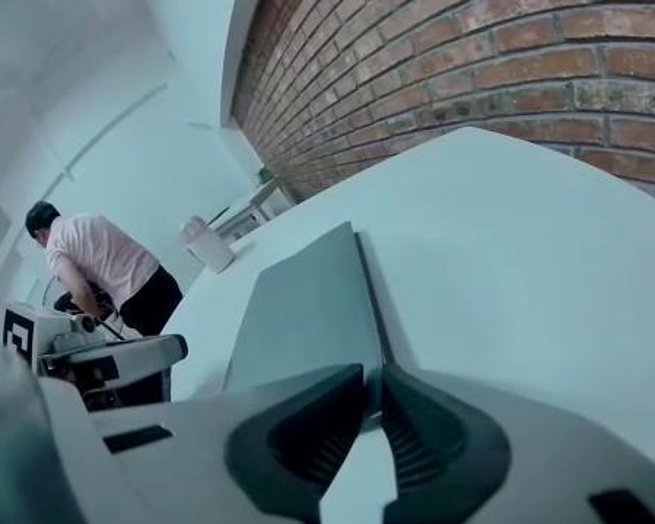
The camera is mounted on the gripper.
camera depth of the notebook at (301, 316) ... 18.7 cm.
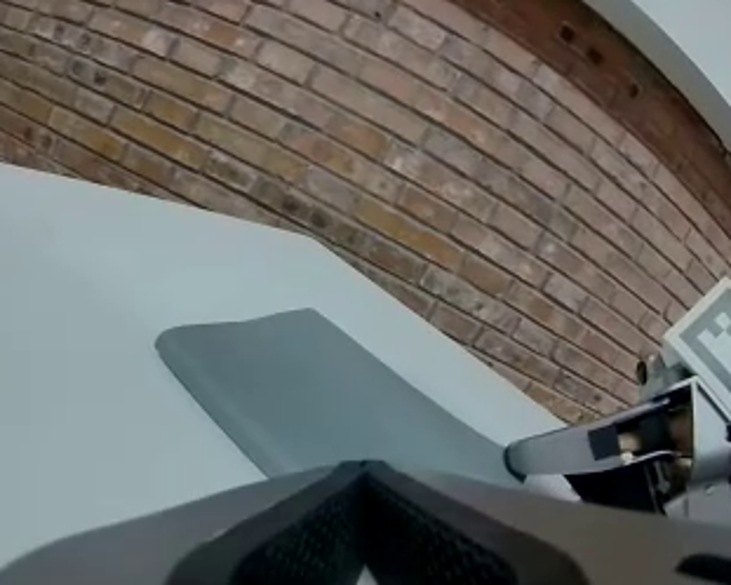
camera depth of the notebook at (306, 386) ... 22.6 cm.
